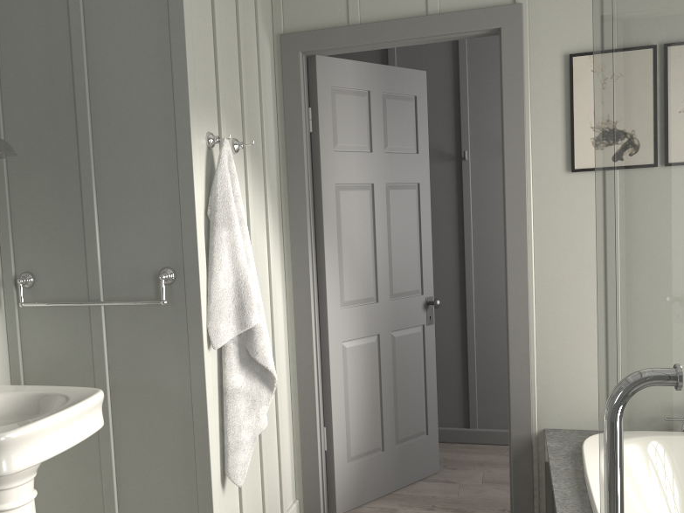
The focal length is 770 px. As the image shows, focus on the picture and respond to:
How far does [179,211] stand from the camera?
2497 millimetres

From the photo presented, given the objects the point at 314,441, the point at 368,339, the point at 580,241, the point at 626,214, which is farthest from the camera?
the point at 368,339

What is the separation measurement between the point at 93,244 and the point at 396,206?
1.74 m

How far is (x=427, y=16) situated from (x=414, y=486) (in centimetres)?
226

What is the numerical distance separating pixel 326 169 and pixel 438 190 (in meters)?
1.31

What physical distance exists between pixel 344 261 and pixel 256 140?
2.49 ft

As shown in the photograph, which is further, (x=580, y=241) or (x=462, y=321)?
(x=462, y=321)

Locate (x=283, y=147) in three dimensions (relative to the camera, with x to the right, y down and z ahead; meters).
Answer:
(-0.26, -0.49, 3.46)

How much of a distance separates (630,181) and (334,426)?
2598 mm

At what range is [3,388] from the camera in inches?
92.6

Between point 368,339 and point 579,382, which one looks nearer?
point 579,382

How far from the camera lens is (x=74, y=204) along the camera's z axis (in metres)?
2.57

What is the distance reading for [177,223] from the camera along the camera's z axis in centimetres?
250

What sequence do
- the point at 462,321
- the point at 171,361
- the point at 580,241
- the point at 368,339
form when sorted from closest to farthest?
1. the point at 171,361
2. the point at 580,241
3. the point at 368,339
4. the point at 462,321

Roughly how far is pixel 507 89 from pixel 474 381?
6.55ft

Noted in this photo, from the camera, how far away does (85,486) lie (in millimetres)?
2635

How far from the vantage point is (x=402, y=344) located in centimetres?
392

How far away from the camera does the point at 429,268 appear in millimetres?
4080

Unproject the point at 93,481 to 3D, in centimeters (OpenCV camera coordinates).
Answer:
(-88, 79, 263)

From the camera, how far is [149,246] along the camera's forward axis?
253 cm

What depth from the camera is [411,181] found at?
3.97 metres

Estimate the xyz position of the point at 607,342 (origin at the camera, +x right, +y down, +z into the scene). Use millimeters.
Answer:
(477, 156, 1452)

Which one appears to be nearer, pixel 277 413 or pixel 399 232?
pixel 277 413
